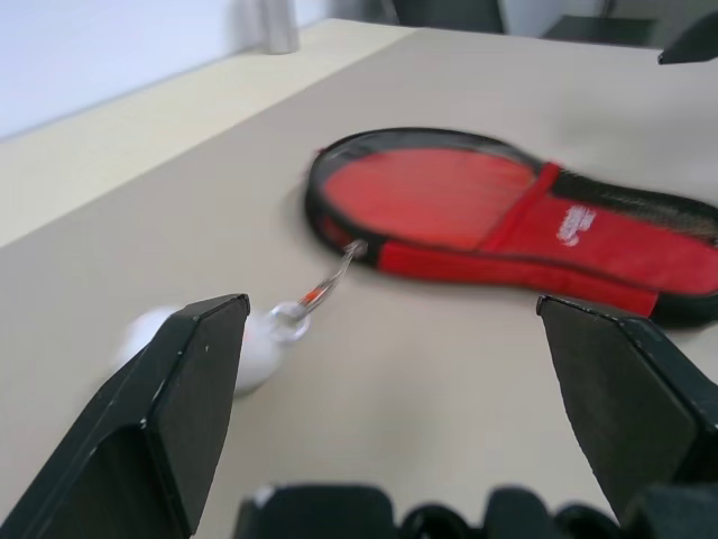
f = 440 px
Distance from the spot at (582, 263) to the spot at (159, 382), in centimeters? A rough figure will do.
24

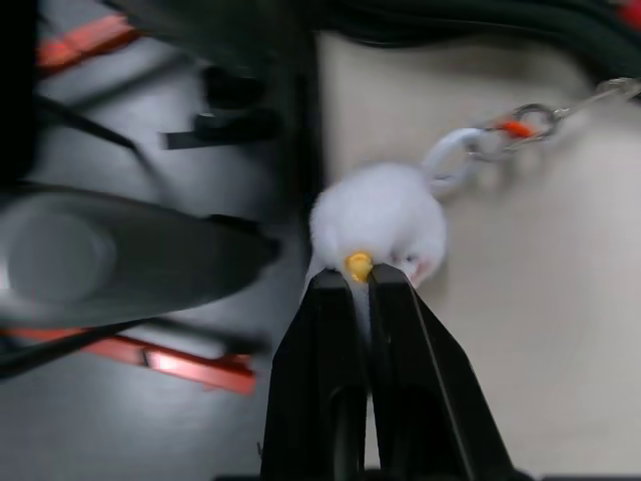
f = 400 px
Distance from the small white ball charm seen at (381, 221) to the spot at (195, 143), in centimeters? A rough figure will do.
85

